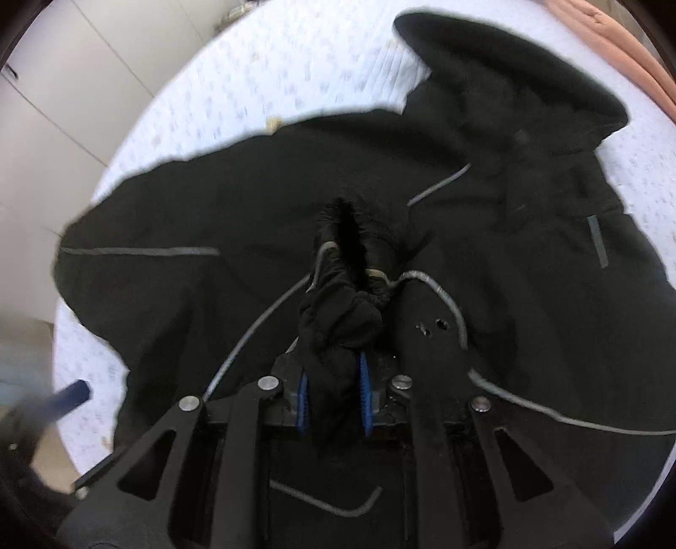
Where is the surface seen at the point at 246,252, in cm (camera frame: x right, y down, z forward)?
(-7.9, -1.9, 22.6)

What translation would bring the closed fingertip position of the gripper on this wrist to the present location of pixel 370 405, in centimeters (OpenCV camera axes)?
(1.1, 0.8, -5.0)

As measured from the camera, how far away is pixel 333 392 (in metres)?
0.099

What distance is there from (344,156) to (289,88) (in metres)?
0.235

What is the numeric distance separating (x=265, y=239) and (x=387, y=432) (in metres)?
0.193

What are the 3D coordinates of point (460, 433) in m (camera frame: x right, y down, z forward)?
(0.040, 0.050, 0.064)

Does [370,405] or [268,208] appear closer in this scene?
[370,405]

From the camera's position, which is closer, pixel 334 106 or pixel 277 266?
pixel 277 266

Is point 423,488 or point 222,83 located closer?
point 423,488

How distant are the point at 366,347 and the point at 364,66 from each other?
449 millimetres

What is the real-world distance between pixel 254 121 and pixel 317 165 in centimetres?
18.5

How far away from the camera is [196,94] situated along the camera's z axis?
1.397ft

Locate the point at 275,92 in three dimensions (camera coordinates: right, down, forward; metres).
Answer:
(-0.099, -0.306, 0.352)

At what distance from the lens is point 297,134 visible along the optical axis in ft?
0.851

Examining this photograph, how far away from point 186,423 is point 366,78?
45.1 centimetres

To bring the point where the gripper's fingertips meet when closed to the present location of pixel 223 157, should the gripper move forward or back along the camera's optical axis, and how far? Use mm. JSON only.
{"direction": "forward", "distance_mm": 139}

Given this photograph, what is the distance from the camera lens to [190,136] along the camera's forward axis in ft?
1.184

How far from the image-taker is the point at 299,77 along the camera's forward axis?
0.357 m

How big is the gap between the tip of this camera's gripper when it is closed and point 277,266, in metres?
0.110

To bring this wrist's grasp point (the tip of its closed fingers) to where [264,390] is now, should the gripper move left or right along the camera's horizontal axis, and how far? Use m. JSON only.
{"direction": "left", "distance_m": 0.025}

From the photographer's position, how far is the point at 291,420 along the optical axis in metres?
0.072

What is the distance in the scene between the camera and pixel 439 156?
0.217 m

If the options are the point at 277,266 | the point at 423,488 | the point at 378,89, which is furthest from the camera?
the point at 378,89

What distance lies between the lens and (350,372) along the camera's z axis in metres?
0.103

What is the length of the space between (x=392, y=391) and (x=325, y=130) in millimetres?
267

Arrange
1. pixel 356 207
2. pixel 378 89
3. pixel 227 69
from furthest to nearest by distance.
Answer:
pixel 227 69
pixel 378 89
pixel 356 207

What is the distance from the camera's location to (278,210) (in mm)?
233
